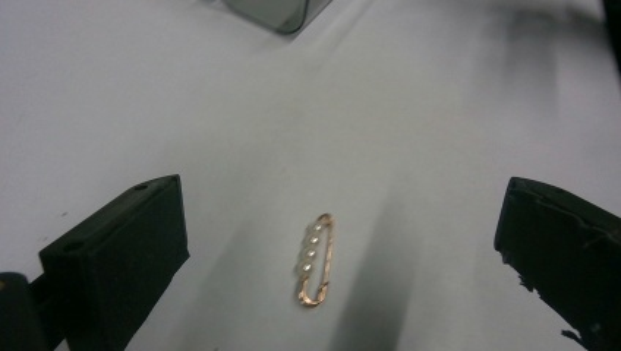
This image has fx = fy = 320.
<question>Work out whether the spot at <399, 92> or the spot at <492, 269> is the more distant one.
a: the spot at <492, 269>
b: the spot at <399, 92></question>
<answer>b: the spot at <399, 92></answer>
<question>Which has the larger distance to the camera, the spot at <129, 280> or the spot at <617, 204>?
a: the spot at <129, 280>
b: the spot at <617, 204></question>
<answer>b: the spot at <617, 204></answer>
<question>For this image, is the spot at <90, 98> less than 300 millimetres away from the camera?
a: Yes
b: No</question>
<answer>a: Yes</answer>
